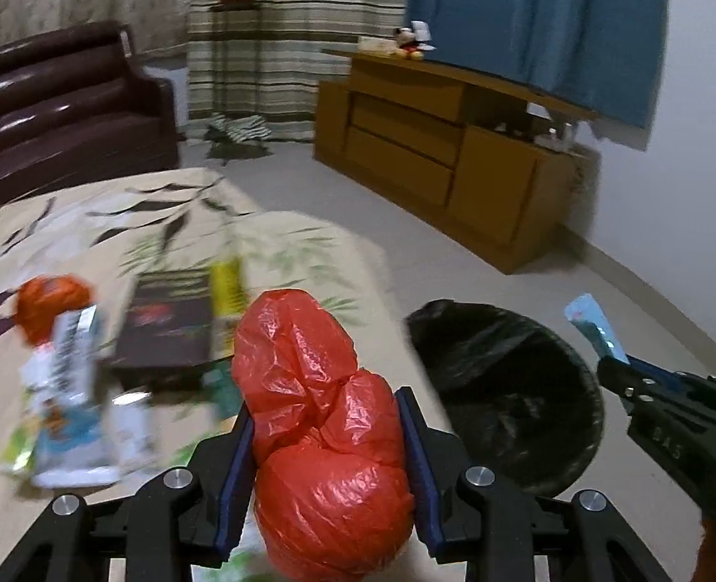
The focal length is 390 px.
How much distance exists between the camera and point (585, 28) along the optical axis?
1177 mm

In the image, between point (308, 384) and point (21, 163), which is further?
point (21, 163)

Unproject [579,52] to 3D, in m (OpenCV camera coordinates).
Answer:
(0.981, -1.035, 1.254)

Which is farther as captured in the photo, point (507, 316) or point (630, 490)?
point (630, 490)

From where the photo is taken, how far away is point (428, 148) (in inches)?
60.08

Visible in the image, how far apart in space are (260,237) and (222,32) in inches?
87.78

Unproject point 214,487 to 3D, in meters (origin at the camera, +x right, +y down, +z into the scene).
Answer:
(-0.030, 0.042, 0.072)

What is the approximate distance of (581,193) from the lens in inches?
58.56

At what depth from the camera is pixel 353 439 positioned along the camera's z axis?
0.088 metres

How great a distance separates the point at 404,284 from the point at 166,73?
7.104 ft

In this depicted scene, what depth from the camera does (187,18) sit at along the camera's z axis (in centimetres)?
190.4

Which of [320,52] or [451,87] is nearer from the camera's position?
[451,87]

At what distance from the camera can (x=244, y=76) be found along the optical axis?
2.026 meters

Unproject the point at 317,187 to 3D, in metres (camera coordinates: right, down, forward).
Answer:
(-0.197, -0.510, 1.874)

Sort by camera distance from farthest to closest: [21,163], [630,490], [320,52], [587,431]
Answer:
1. [320,52]
2. [21,163]
3. [630,490]
4. [587,431]

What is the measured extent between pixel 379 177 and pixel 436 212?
374mm

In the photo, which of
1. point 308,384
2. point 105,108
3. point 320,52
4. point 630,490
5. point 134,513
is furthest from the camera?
point 320,52

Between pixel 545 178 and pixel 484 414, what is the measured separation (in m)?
1.079

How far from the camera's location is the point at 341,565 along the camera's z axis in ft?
0.229

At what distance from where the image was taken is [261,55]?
1.986 metres

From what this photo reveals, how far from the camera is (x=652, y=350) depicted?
119.8cm

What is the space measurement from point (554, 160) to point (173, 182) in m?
1.235

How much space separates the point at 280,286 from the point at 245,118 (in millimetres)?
2186
